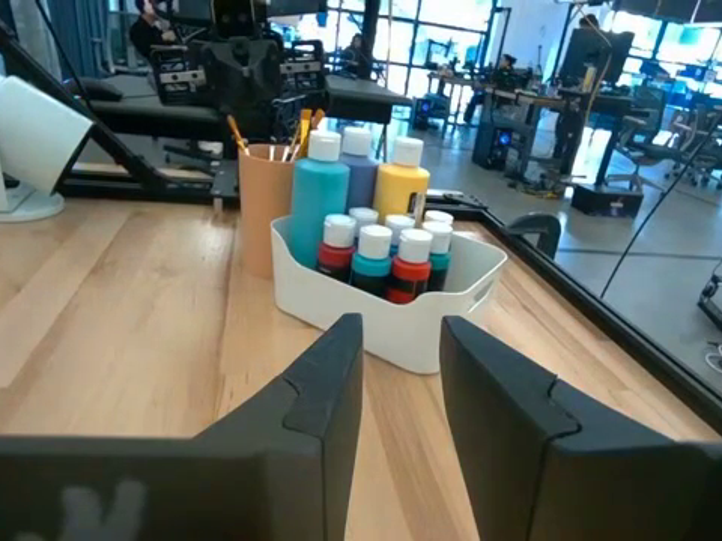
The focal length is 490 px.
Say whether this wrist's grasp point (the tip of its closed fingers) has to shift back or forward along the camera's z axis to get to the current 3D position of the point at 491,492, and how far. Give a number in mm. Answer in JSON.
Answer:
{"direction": "back", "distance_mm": 34}

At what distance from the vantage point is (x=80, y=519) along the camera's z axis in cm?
3.6

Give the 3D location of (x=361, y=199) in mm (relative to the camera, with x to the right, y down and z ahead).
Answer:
(1, -68, 465)

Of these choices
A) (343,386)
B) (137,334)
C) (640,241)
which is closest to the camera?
(343,386)

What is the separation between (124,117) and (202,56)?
616 millimetres

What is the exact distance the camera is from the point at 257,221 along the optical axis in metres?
0.500

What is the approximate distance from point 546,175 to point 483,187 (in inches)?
26.16

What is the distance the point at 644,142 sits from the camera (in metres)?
4.587

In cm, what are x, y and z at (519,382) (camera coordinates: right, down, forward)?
(2.3, 1.6, 6.9)

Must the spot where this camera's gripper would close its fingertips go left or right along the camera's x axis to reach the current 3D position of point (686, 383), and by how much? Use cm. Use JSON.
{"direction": "right", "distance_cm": 27.2}

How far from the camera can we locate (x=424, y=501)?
28.9 centimetres

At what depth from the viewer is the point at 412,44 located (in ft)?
15.919

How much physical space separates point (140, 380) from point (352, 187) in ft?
0.795

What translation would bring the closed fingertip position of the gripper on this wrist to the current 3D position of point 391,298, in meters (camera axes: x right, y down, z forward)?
(0.015, 0.005, 0.303)

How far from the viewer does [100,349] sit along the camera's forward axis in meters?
0.379

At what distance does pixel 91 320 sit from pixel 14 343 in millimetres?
56

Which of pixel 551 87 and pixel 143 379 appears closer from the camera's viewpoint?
pixel 143 379

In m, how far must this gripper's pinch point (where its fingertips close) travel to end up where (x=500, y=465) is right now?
0.041

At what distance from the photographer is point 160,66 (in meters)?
0.502

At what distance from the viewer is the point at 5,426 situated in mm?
299

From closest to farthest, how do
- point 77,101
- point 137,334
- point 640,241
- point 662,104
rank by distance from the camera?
point 137,334 → point 77,101 → point 640,241 → point 662,104

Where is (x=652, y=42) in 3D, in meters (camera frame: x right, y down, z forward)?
(2.808, -2.199, 4.641)

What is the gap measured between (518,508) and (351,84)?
1218mm

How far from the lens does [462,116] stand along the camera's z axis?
544.3cm

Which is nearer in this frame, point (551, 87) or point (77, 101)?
point (77, 101)

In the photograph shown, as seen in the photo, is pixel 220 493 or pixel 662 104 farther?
pixel 662 104

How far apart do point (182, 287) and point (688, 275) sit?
3555 mm
